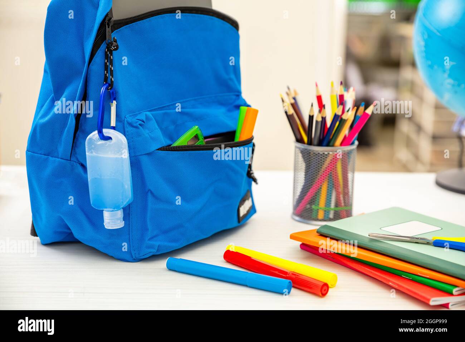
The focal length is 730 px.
Operator: Distance of the hand sanitizer bottle at (108, 176) from the lens? In centimeters, please.
Robot: 74.2 cm
Operator: Distance of the mesh pencil holder cup at (323, 182) from the lens? In centimeters, please.
Robot: 90.6 cm
Operator: Distance of the red felt-tip marker at (277, 272) from the lens? In centimeters, please.
Robot: 76.0 cm
Operator: Distance of the yellow felt-tip marker at (289, 265) from the lens? In centimeters, please.
Robot: 77.6 cm
